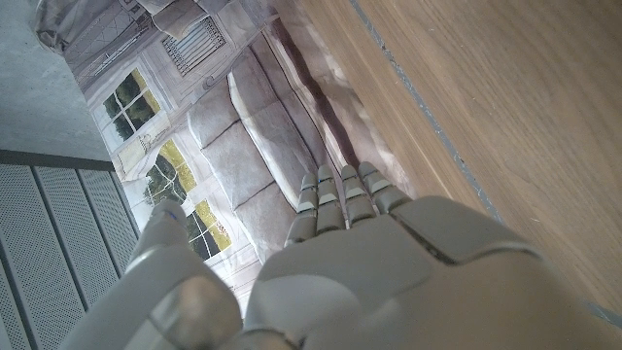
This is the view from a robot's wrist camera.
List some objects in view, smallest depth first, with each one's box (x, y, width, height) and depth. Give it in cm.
1. gray perforated metal panel: [35, 167, 83, 138]; 118.7 cm
2. gray perforated metal panel: [79, 170, 58, 103]; 136.6 cm

